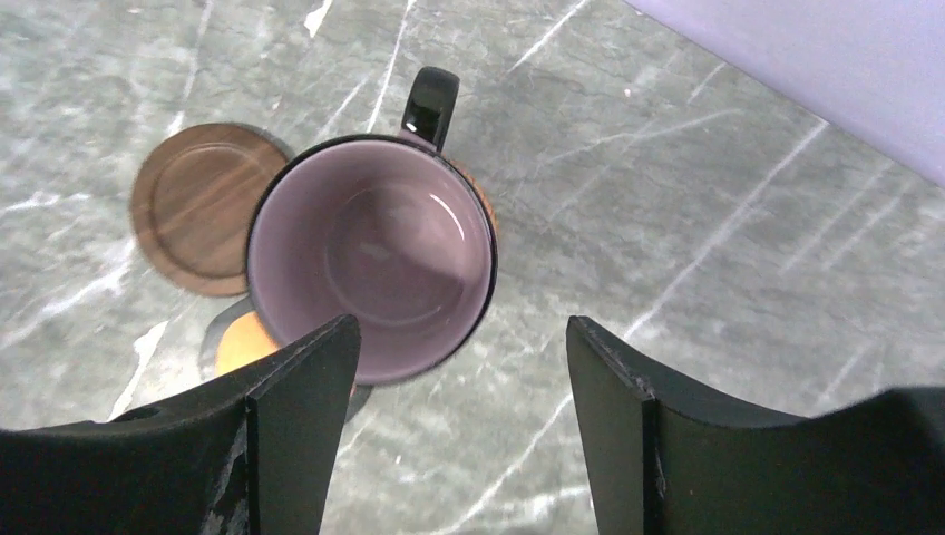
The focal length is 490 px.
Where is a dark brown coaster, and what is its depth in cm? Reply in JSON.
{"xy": [207, 172], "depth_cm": 25.1}
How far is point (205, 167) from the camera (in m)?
0.251
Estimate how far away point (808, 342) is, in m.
0.280
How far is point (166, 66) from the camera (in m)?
0.252
